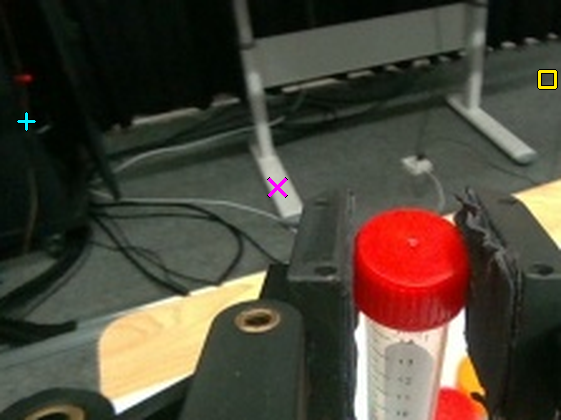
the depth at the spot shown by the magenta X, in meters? 1.63 m
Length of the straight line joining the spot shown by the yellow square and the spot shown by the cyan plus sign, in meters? 1.84 m
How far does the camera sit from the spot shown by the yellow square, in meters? 2.09 m
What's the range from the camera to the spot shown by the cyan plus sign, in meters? 1.29 m
